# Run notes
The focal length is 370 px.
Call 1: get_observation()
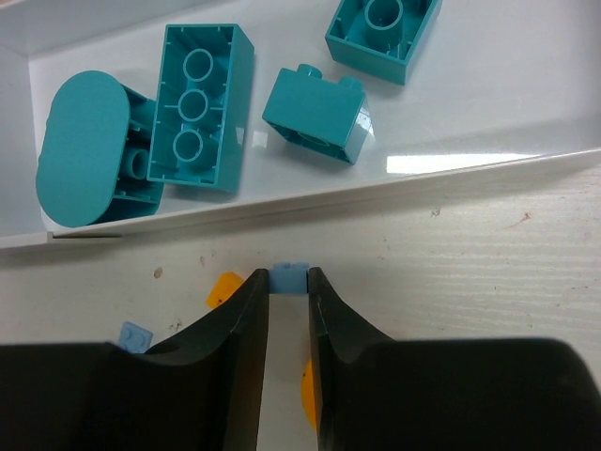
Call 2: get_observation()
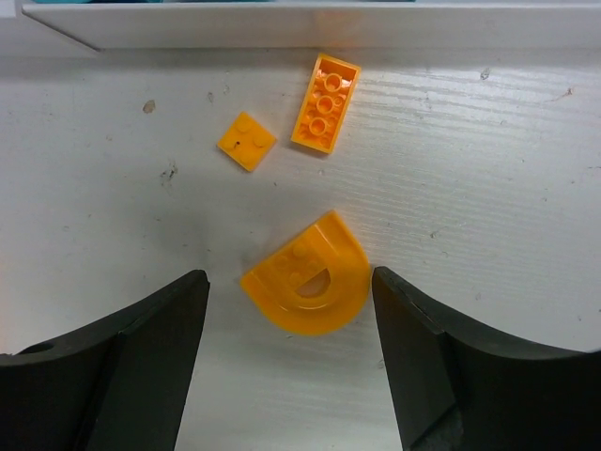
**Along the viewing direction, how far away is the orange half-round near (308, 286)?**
0.155m

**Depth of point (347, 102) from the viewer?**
0.132m

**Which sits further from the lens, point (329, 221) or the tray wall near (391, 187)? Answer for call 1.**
point (329, 221)

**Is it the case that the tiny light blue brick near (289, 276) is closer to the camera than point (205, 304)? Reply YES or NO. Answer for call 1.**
YES

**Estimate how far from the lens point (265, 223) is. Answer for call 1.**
0.164m

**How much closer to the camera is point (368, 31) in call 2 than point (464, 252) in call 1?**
0.025m

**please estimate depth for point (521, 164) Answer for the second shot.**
0.144m

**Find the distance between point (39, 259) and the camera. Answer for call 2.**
0.157m

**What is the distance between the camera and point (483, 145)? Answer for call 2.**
0.143m

